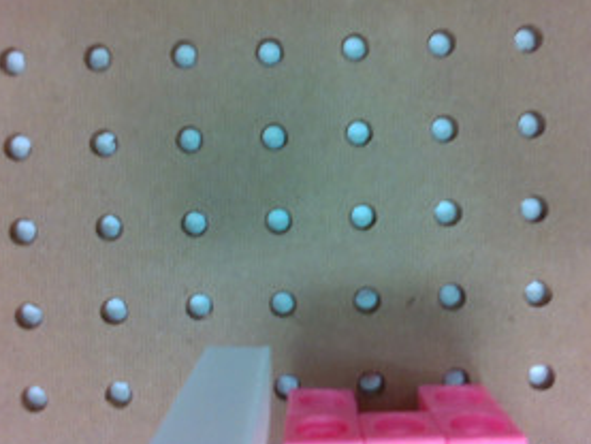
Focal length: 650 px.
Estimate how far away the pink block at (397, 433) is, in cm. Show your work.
Physical span ≈ 1.9 cm
Opposite edges: (363, 433), (442, 433)
Apparent span = 442 − 363 = 79 px
Depth = focal length × physical span ÷ apparent span = 650 × 1.9 ÷ 79 = 15.6 cm
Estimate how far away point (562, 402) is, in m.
0.197
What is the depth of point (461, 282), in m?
0.196
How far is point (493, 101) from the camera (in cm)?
19.4
